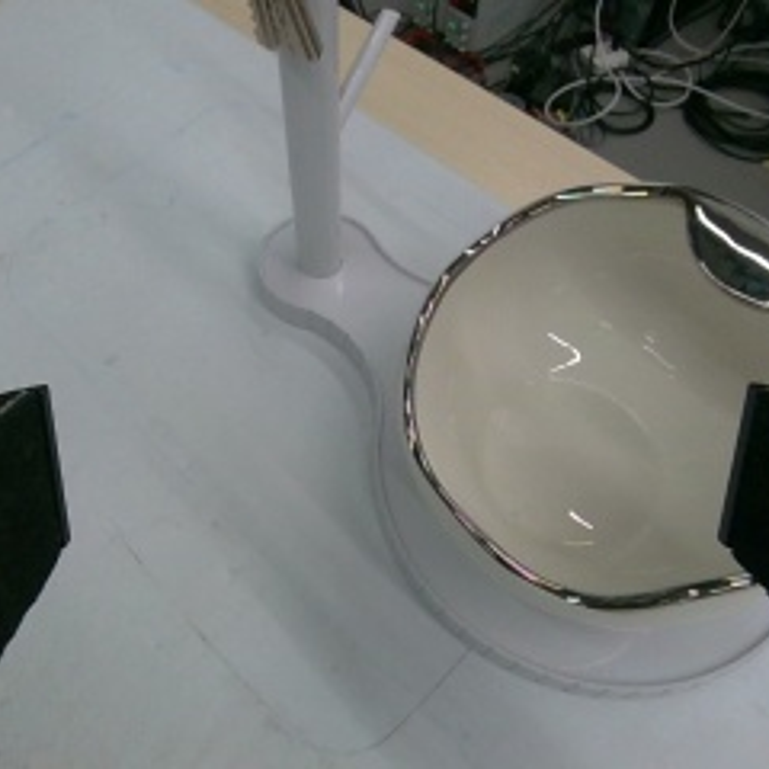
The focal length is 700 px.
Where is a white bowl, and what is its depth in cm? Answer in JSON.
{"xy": [636, 299], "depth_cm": 23.8}
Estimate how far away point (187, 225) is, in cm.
35.0
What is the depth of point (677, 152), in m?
1.236
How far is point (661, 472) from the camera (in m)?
0.257
